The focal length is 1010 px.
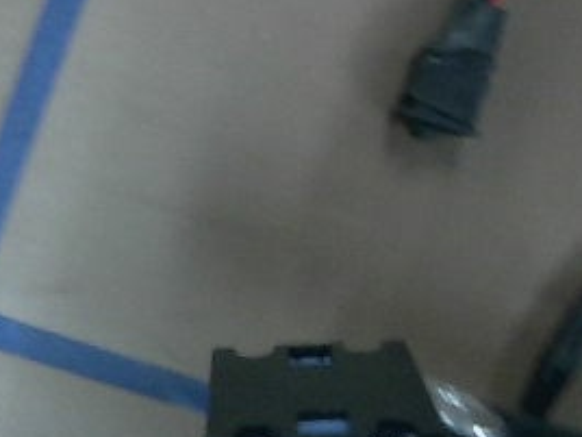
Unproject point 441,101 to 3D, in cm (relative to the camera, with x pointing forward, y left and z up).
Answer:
(26.4, -3.9, 3.1)

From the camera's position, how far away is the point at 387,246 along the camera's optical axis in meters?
0.286

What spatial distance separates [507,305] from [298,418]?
0.578 feet

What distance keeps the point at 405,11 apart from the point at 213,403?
16.5 centimetres

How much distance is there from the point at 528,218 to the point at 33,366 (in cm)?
14.6

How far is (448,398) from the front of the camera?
0.238 metres

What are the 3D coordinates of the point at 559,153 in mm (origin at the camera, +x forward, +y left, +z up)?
(286, -75, 18)

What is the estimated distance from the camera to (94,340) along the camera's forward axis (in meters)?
0.283

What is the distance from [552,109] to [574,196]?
2.6 centimetres

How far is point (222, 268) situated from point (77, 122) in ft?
0.187

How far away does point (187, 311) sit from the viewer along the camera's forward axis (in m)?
0.284

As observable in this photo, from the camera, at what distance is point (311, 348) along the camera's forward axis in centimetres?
15.4

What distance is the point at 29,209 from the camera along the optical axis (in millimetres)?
273

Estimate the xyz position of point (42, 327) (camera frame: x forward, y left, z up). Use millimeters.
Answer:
(280, 70, -31)

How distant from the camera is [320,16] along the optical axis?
0.888ft

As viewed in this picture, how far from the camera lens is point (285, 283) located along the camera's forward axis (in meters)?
0.285

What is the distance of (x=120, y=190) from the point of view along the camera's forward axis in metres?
0.274

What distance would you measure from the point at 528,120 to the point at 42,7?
0.447ft
